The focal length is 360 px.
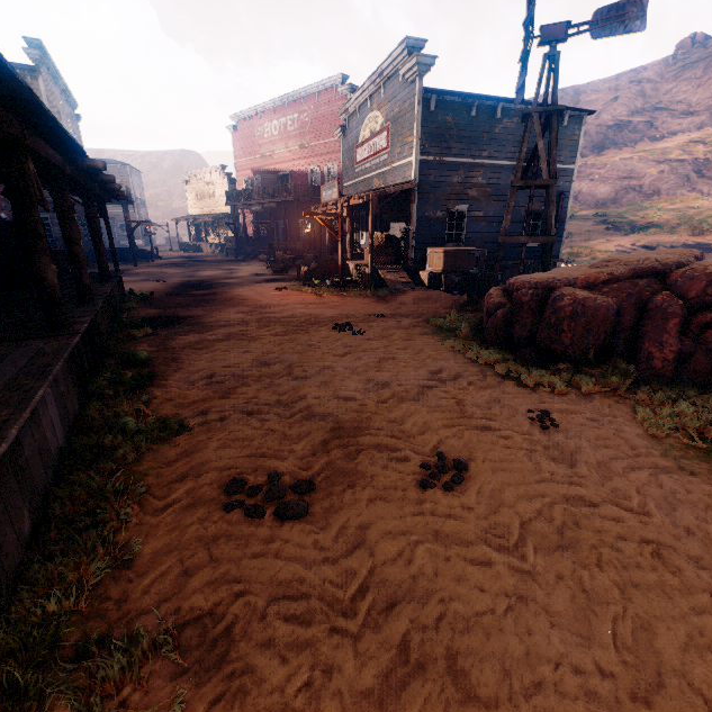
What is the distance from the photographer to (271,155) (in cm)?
3274

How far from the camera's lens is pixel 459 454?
4132 mm

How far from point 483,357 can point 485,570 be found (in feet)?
15.8

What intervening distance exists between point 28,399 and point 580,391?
6.98 m

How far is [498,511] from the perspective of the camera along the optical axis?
130 inches

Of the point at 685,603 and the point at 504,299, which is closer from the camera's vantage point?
the point at 685,603

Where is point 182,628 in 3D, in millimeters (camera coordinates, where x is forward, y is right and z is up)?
(2361, -1130, -1776)

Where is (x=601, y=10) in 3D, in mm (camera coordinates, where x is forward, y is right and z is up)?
(8494, 5826, 8203)

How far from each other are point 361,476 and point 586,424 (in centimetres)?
314

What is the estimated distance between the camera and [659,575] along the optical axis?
2.68 m

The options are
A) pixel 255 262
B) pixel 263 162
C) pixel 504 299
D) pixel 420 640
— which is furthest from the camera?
pixel 263 162

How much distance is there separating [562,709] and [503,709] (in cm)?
32

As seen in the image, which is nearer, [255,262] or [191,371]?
[191,371]

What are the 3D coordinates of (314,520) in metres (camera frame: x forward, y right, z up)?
(3.23, -0.37, -1.47)

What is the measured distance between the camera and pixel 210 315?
10885mm

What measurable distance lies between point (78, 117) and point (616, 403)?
146 ft

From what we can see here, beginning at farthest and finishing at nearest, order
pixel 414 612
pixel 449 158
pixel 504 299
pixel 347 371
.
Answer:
pixel 449 158
pixel 504 299
pixel 347 371
pixel 414 612

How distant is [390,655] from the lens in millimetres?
2194

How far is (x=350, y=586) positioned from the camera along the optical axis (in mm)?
2593

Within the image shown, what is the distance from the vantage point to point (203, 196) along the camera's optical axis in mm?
42097

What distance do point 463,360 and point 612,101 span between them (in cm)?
7781

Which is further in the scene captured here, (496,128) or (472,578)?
(496,128)

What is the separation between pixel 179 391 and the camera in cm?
573
